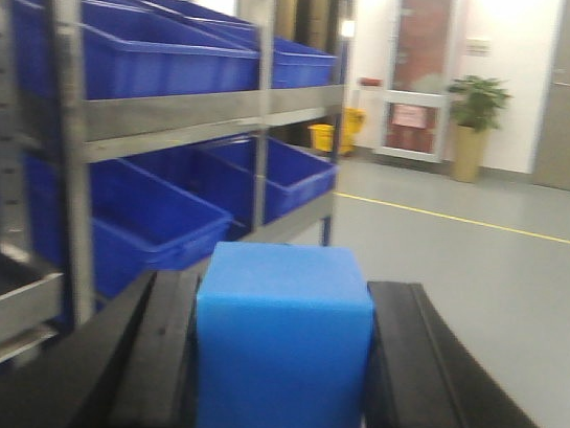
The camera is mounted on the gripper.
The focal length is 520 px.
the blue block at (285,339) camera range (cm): 10.0
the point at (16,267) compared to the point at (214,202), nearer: point at (16,267)
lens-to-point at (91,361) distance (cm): 7.9
